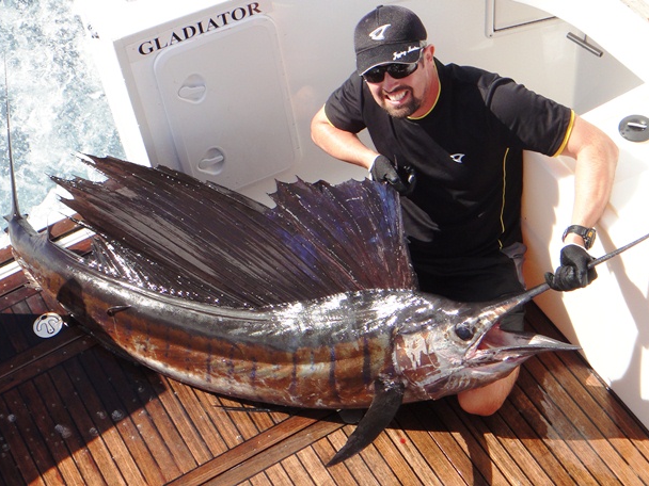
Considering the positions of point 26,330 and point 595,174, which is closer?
point 595,174

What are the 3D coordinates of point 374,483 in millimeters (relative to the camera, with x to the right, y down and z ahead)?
(147, 712, 2444)

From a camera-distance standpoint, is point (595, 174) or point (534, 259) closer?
point (595, 174)

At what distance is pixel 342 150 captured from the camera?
2.73m

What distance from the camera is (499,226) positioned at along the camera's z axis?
2.67 metres

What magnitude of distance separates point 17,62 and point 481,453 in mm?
3647

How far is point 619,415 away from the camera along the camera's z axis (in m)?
2.56

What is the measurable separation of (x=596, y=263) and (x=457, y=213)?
635mm

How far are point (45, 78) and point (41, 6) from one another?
2.06ft

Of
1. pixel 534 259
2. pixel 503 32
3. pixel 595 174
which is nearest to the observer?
pixel 595 174

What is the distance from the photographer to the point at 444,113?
8.02 feet

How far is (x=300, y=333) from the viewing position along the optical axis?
238cm

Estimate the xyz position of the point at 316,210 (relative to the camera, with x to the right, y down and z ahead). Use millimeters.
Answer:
(-25, -100, 2537)

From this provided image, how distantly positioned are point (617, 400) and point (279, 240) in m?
1.18

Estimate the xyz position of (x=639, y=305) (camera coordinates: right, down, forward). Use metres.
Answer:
(0.88, 0.17, 2.29)

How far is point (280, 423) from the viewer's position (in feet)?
8.57

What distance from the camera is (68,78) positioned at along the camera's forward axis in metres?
4.78

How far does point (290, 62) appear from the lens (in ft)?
9.85

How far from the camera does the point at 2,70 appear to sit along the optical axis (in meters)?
4.80

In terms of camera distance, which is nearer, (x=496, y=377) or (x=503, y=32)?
(x=496, y=377)

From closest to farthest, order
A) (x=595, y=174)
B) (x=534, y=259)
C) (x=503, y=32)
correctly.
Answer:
(x=595, y=174) < (x=534, y=259) < (x=503, y=32)

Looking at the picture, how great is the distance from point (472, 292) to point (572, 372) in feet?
1.40
